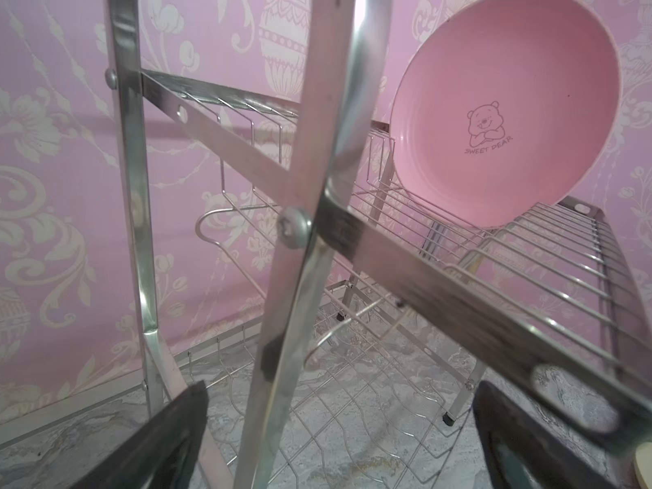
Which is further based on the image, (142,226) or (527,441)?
(142,226)

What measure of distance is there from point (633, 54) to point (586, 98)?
0.529m

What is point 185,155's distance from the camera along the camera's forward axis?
29.2 cm

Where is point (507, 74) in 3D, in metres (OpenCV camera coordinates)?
(0.181, -0.159, 0.261)

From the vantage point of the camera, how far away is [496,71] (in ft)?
0.871

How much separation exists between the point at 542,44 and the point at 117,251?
456mm

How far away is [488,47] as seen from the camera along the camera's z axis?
26.1 centimetres

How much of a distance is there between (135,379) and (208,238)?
186mm

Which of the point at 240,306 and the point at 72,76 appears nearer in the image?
the point at 72,76

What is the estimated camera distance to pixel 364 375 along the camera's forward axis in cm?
43.9

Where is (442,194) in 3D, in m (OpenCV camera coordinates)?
(0.137, -0.055, 0.313)

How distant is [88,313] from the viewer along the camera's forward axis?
1.013 ft

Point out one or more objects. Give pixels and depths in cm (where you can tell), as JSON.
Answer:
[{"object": "pink plate", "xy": [503, 114], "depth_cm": 27.0}, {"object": "steel leg", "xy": [287, 338]}]

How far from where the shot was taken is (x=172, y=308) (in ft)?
1.217

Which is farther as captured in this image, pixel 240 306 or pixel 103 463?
pixel 240 306

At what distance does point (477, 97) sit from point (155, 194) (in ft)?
1.154

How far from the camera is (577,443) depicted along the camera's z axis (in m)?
0.419

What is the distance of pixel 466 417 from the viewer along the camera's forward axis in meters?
0.415
